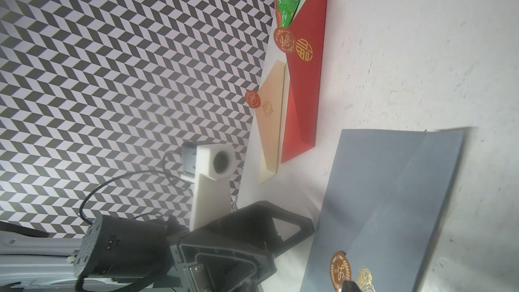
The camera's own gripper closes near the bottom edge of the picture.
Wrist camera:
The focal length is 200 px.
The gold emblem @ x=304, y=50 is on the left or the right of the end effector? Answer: Right
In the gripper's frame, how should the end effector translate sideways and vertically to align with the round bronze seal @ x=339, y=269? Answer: Right 4.1 cm, down 4.8 cm
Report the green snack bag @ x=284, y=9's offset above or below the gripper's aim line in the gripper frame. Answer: Up 18.4 cm
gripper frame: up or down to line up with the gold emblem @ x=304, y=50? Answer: Up
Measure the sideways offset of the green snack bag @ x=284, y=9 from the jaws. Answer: Left 1.0 cm
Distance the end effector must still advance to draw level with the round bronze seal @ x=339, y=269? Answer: 5.0 cm
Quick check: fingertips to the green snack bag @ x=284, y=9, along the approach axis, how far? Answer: 40.4 cm
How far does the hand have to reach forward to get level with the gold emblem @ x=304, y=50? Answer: 20.6 cm
